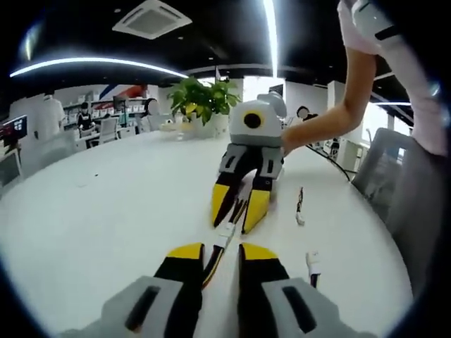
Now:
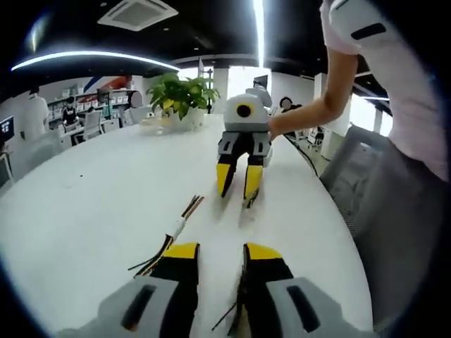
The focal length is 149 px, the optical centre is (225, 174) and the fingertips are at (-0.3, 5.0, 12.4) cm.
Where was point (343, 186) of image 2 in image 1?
[373, 188]
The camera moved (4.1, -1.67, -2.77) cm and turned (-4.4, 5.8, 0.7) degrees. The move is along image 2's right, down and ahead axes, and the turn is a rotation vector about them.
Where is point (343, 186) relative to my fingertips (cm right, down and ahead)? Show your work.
Match in image 1: (373, 188)
Lens distortion: too large to triangulate
Depth: about 22.9 cm
Right of the camera: about 23.8 cm
Down from the camera: about 2.4 cm
From the fingertips = (right, down, depth) - fingertips = (23.8, 2.4, 22.9) - (-0.3, 5.0, 12.4) = (24.1, -2.6, 10.5) cm
Between the fingers? no
